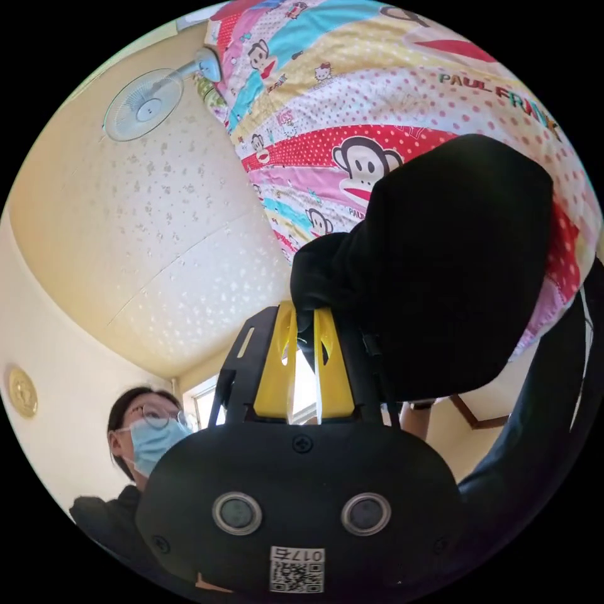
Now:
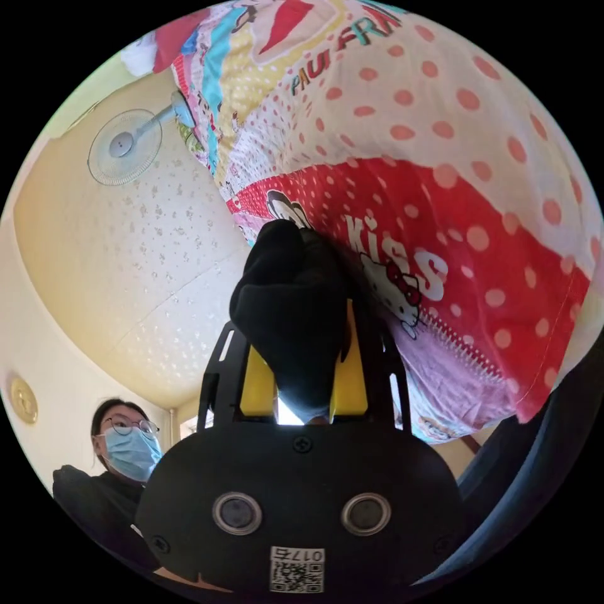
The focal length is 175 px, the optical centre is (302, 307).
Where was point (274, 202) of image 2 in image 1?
[350, 149]
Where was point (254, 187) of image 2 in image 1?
[318, 134]
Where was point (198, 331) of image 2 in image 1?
[204, 295]
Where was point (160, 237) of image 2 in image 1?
[167, 196]
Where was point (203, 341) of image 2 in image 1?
[209, 306]
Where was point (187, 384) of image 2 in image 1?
[189, 351]
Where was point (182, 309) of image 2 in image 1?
[188, 272]
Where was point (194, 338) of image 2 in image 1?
[199, 303]
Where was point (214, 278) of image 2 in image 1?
[224, 239]
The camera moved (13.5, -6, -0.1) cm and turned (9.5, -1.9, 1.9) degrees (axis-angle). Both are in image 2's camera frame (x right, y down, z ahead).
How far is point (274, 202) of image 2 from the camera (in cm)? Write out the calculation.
Match in image 1: (350, 149)
Lens distortion: too large to triangulate
Depth by eye ~ 26.7 cm
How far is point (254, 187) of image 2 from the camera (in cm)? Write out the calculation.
Match in image 1: (318, 134)
Lens distortion: too large to triangulate
Depth by eye ~ 31.8 cm
